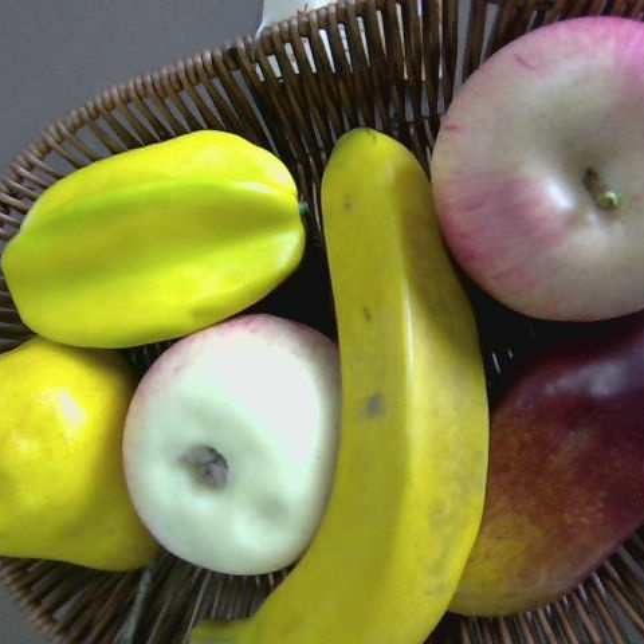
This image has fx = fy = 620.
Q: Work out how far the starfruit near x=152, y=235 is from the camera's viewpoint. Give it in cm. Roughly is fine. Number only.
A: 19
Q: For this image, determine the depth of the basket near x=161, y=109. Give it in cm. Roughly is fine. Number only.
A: 22
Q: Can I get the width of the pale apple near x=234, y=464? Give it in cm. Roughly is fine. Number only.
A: 6
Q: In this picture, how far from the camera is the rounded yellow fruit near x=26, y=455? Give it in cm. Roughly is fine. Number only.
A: 18
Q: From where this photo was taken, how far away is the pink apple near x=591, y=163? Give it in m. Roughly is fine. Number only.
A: 0.15
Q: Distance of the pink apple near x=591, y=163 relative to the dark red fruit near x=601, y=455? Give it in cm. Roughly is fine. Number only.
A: 8
